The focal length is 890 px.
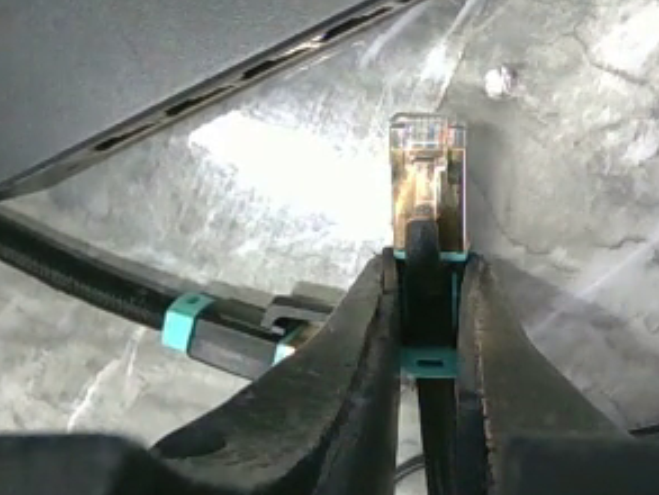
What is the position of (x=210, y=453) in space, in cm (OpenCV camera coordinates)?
(-0.9, 1.6, 7.5)

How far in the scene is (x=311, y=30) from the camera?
125 millimetres

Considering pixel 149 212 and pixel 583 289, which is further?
pixel 149 212

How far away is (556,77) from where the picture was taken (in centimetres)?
13.8

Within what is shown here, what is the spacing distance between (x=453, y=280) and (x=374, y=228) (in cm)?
2.3

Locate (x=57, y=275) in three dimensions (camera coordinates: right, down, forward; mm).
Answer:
(-50, 5, 174)

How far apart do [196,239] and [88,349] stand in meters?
0.033

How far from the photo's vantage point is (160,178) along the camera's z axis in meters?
0.166

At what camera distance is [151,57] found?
0.133 meters

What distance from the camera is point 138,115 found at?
0.447 feet

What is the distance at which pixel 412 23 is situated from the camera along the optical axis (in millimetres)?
144

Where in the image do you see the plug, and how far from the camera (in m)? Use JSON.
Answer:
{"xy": [428, 160], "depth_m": 0.135}

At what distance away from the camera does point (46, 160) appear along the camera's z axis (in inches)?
5.63

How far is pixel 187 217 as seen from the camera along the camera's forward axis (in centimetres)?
16.6

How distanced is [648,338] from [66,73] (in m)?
0.101

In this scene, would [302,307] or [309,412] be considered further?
[302,307]

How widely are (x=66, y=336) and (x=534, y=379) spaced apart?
4.49 inches
